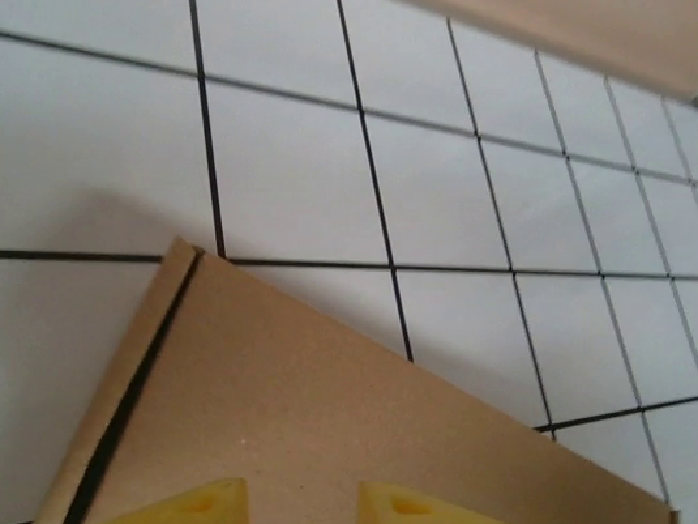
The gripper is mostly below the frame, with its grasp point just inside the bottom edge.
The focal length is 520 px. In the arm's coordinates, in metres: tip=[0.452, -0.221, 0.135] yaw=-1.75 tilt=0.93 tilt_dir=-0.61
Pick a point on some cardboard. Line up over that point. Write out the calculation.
Cardboard: pixel (337, 393)
Where the gripper would land: (143, 505)
Offset right in the image: about 0.073 m
Offset up in the image: about 0.046 m
Image right, in the arm's axes = (cos(yaw), sin(yaw)) = (cos(-1.75), sin(-1.75)) = (-0.178, -0.984)
Image up, in the arm's axes = (-sin(yaw), cos(yaw)) = (0.984, -0.178)
Move = offset right * image right + offset up * image up = 0.073 * (-0.178, -0.984) + 0.046 * (0.984, -0.178) = (0.032, -0.080) m
Target = tip + move = (0.452, -0.221) + (0.032, -0.080) = (0.484, -0.301) m
Length of the move = sqrt(0.032^2 + (-0.080)^2) = 0.086 m
Lined up to begin with (within 0.02 m)? 0.086 >= 0.02, so no
